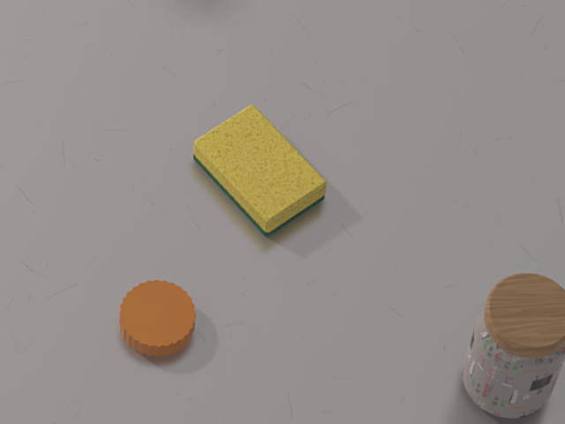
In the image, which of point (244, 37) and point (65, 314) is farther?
point (244, 37)

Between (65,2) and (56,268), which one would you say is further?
(65,2)

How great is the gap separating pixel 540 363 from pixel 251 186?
0.279m

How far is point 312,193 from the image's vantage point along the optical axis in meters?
1.731

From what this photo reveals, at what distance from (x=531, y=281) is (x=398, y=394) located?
14.2 centimetres

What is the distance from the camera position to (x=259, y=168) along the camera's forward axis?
1737 millimetres

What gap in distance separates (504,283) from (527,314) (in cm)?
2.8

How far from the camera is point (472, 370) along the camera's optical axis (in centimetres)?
164.3

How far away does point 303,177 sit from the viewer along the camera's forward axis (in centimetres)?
173.5

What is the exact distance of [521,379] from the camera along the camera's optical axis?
1.608 m

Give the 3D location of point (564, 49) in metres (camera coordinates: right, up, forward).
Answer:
(0.233, 0.134, 1.849)

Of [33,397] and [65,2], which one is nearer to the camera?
[33,397]

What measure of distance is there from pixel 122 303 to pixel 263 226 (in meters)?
0.129

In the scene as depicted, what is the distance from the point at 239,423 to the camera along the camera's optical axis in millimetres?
1649

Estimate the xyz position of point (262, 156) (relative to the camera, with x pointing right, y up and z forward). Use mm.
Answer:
(-15, 43, 1743)

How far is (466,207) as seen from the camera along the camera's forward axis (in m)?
1.762

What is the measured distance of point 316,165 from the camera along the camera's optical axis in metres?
1.772

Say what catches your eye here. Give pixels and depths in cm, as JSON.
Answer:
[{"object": "cap", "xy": [157, 318], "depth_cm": 167.1}, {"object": "jar", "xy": [516, 346], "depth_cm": 157.7}]
